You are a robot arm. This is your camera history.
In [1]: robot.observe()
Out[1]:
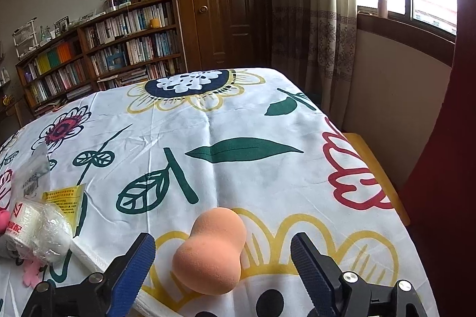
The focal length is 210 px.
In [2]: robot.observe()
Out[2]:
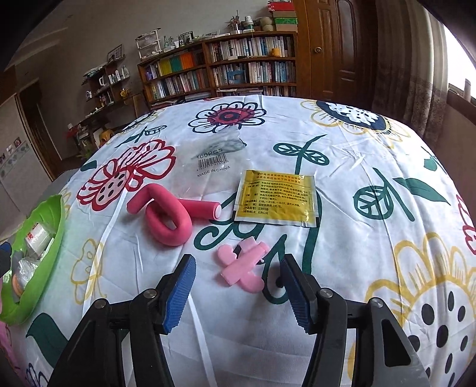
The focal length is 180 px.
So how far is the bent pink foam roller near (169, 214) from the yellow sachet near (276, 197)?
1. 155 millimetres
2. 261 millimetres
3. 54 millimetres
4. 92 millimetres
4
